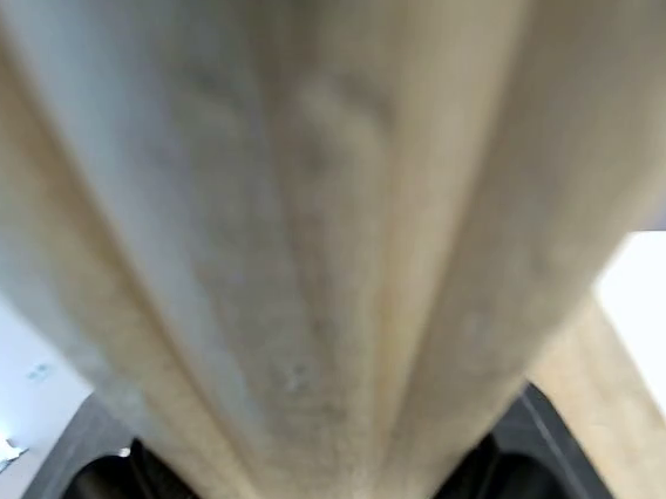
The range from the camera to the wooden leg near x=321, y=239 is 3.9 centimeters.
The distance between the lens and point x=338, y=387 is 4.6 centimeters.
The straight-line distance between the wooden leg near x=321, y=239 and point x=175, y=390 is 2.9 centimeters.
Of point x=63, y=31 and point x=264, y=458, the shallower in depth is point x=63, y=31.
